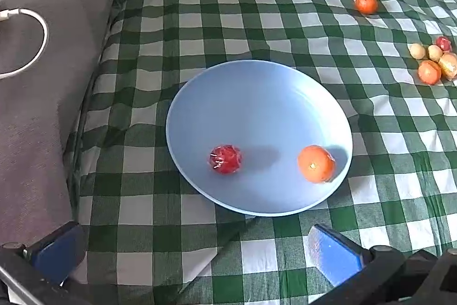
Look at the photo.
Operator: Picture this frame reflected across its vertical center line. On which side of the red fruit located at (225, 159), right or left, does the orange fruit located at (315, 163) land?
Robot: left
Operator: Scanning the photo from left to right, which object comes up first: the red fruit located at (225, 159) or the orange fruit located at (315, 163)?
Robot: the red fruit
